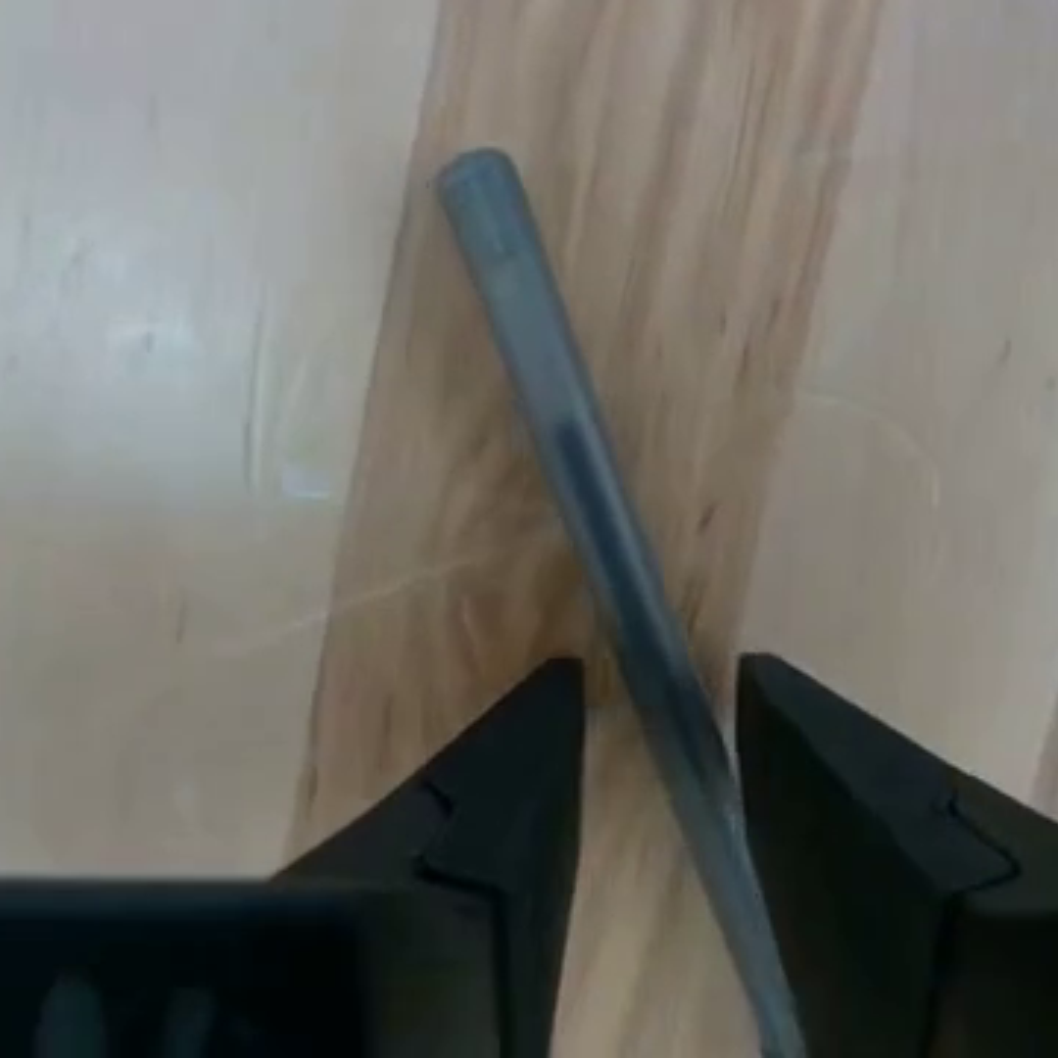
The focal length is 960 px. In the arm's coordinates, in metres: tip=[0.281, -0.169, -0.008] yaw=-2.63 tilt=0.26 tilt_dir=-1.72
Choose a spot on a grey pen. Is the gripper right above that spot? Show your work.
Grey pen: at (571, 468)
Where the gripper would land: (665, 704)
Offset right in the image ≈ -0.011 m
Offset up in the image ≈ 0.027 m
Image right, in the arm's axes = (cos(yaw), sin(yaw)) = (cos(-2.63), sin(-2.63)) = (-0.872, -0.490)
Image up, in the arm's axes = (-sin(yaw), cos(yaw)) = (0.490, -0.872)
Move = offset right × image right + offset up × image up = -0.011 × (-0.872, -0.490) + 0.027 × (0.490, -0.872) = (0.023, -0.018) m
Target = tip + move = (0.281, -0.169) + (0.023, -0.018) = (0.304, -0.187) m
Distance to move = √(0.023² + (-0.018)²) = 0.029 m
Lined up (within 0.02 m)? 0.029 ≥ 0.02, so no
